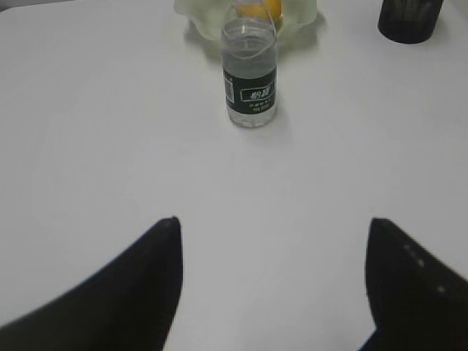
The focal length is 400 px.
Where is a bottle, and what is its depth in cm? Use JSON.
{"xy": [248, 33], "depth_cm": 39.0}
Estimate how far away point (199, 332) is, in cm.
32.7
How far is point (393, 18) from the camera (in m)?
0.557
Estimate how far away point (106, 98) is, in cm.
50.9
